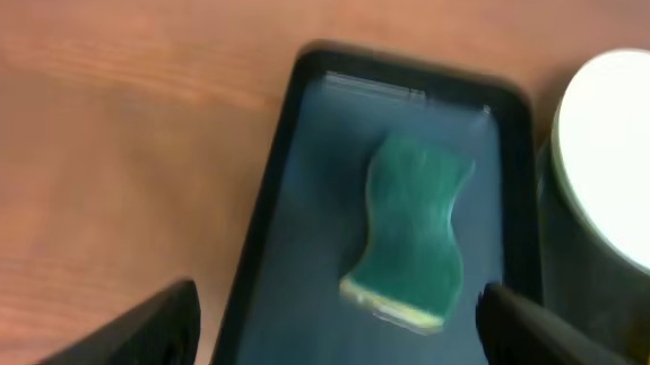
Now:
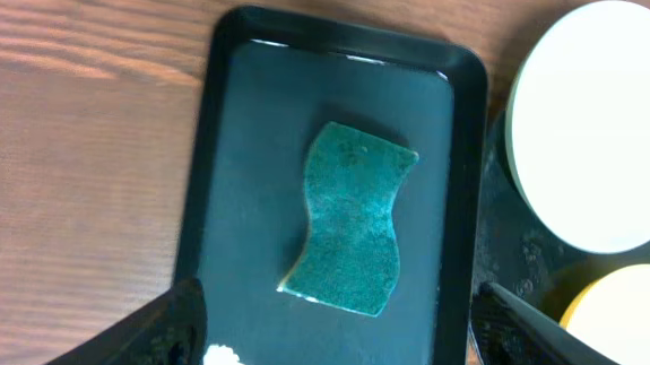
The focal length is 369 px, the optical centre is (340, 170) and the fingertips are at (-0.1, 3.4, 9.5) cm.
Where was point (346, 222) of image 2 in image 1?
[407, 224]
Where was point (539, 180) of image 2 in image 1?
[600, 194]
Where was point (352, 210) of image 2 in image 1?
[413, 213]
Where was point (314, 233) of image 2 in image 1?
[376, 234]
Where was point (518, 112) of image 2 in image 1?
[563, 137]
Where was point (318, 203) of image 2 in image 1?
[379, 206]
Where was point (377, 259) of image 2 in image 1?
[440, 261]
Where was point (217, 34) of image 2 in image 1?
[298, 66]
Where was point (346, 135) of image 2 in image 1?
[406, 145]
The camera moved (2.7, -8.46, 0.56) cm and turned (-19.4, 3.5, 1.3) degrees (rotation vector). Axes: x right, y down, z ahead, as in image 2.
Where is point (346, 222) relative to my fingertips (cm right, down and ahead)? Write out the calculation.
Match in image 1: (407, 224)
Lens distortion: small
Without the rotation = (407, 224) rotated by (19.4, -3.5, -1.3) degrees = (384, 97)
Disparity in y = 97 − 222 = -125 px
Pixels from centre = 97 − 170 = -73 px
Depth = (focal length × move down − pixels from centre × move ahead) ÷ disparity = (369 × (-8.46) − (-73) × 0.56) ÷ (-125) = (-3121.74 − (-40.88)) ÷ (-125) = -3080.86 ÷ (-125) = 24.6 cm
Right of the camera = (x − centre x) × depth ÷ focal length = (346 − 340) × 24.6 ÷ 369 = 0.4 cm
Down from the camera = (y − centre y) × depth ÷ focal length = (222 − 170) × 24.6 ÷ 369 = 3.5 cm
Offset = (right, down, depth) − fingertips = (0.4, 3.5, 24.6) − (-0.1, 3.4, 9.5) = (0.5, 0.1, 15.1) cm
Would the fingertips close on that exact spot? no
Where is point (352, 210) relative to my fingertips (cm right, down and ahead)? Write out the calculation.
Match in image 1: (413, 213)
Lens distortion: small
Without the rotation = (413, 213) rotated by (19.4, -3.5, -1.3) degrees = (390, 85)
Disparity in y = 85 − 210 = -125 px
Pixels from centre = 85 − 170 = -85 px
Depth = (focal length × move down − pixels from centre × move ahead) ÷ disparity = (369 × (-8.46) − (-85) × 0.56) ÷ (-125) = (-3121.74 − (-47.6)) ÷ (-125) = -3074.14 ÷ (-125) = 24.6 cm
Right of the camera = (x − centre x) × depth ÷ focal length = (352 − 340) × 24.6 ÷ 369 = 0.8 cm
Down from the camera = (y − centre y) × depth ÷ focal length = (210 − 170) × 24.6 ÷ 369 = 2.7 cm
Offset = (right, down, depth) − fingertips = (0.8, 2.7, 24.6) − (-0.1, 3.4, 9.5) = (0.9, -0.7, 15.1) cm
Would the fingertips close on that exact spot? no
